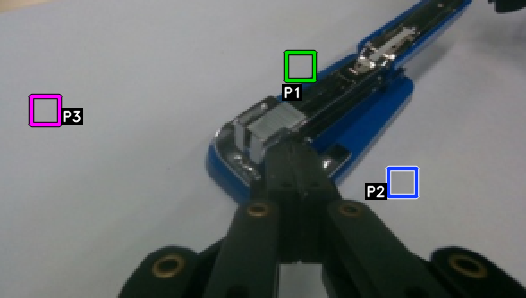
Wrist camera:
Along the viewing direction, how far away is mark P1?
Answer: 19.5 cm
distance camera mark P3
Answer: 15.6 cm
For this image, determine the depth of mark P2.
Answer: 14.1 cm
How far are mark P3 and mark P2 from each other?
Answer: 20.0 cm
